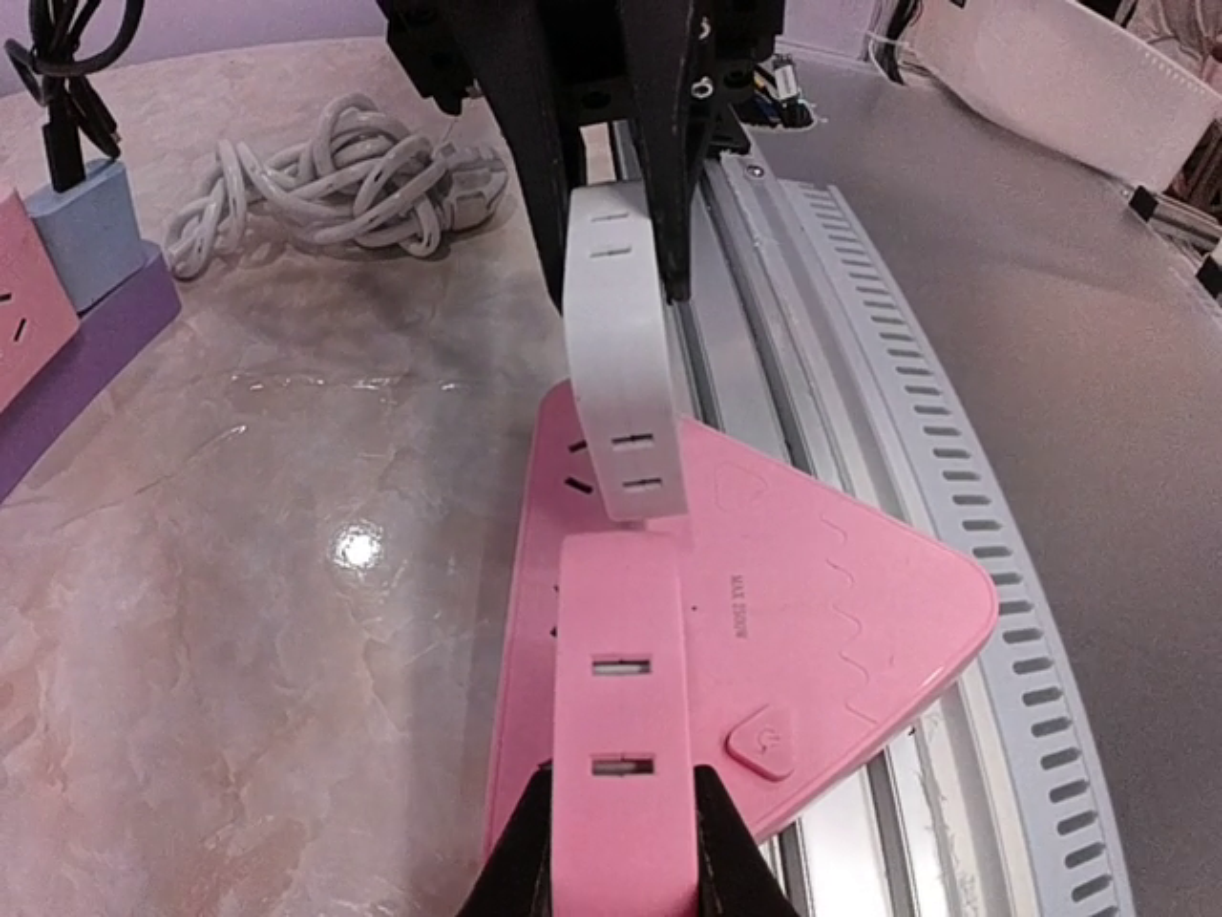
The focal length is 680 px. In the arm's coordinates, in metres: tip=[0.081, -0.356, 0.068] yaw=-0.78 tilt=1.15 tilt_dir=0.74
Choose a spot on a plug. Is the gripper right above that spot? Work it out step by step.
Plug: at (41, 319)
Spot straight below the gripper: (621, 793)
Offset right in the image ≈ -0.186 m
Offset up in the image ≈ 0.120 m
Image right, in the arm's axes = (cos(yaw), sin(yaw)) = (cos(-0.78), sin(-0.78)) = (0.711, -0.703)
Image up, in the arm's axes = (-sin(yaw), cos(yaw)) = (0.703, 0.711)
Move = offset right * image right + offset up * image up = -0.186 * (0.711, -0.703) + 0.120 * (0.703, 0.711) = (-0.048, 0.216) m
Target = tip + move = (0.081, -0.356) + (-0.048, 0.216) = (0.033, -0.140) m
Distance to move = sqrt((-0.048)^2 + 0.216^2) = 0.221 m
Lined up (within 0.02 m)? 0.221 >= 0.02, so no
